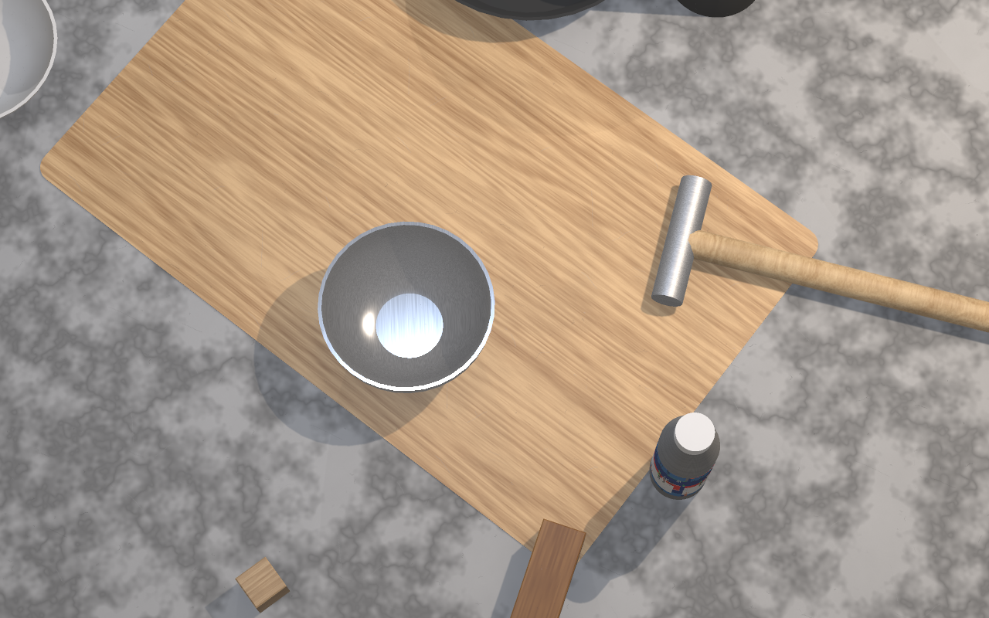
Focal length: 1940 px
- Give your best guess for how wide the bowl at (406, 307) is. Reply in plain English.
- Around 0.5 ft, I'd say.
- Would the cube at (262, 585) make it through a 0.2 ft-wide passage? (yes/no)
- Yes.
